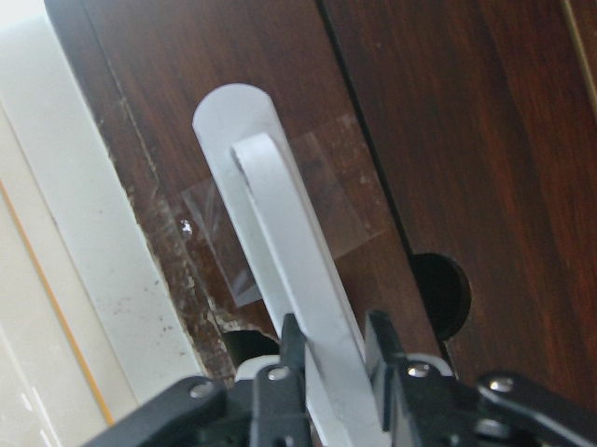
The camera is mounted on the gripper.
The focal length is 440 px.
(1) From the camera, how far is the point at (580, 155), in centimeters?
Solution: Looks like 18 cm.
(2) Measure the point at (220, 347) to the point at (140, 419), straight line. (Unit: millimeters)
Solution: roughly 74 mm
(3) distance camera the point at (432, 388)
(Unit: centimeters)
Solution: Roughly 10 cm.
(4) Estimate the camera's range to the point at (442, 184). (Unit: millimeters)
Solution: About 176 mm.
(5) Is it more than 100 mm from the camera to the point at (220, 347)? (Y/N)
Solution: Y
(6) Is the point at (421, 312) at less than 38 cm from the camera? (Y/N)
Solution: Y
